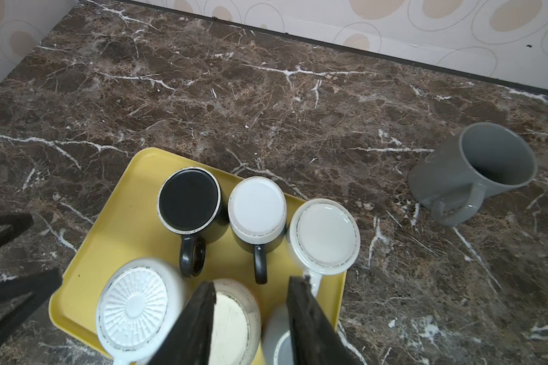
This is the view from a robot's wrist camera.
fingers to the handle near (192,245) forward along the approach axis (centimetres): 13.6
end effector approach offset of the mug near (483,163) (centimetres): 21.0
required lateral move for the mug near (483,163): right
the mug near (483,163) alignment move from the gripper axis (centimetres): right 32.2; down 5.3
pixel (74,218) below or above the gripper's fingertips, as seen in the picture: above
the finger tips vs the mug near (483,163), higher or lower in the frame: lower
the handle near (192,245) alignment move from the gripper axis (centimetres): left 6.7; down 11.6
